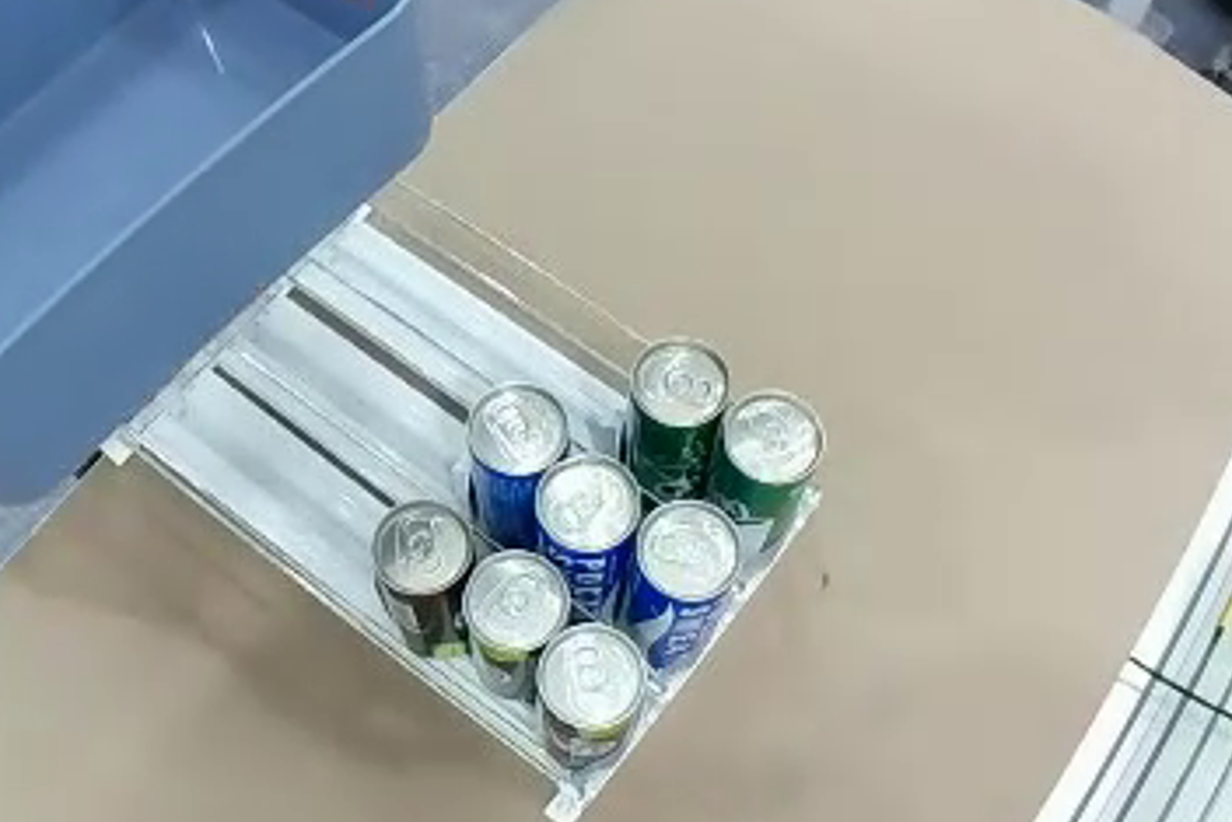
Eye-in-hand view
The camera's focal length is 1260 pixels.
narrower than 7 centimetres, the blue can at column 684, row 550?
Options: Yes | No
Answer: Yes
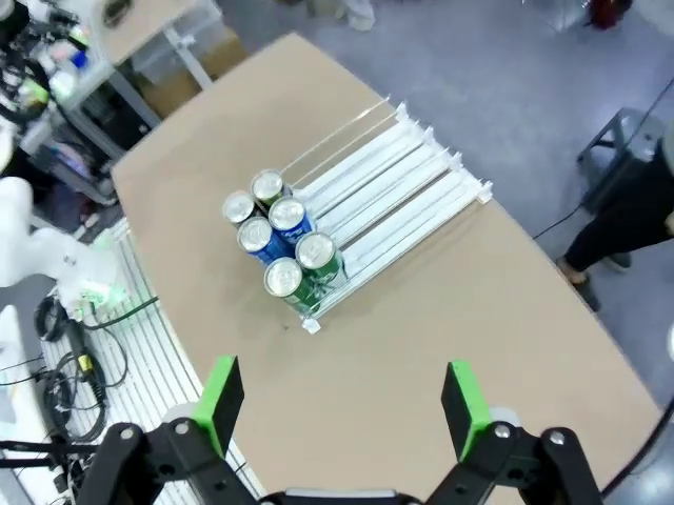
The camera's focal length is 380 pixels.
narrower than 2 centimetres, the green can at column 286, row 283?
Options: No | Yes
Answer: No
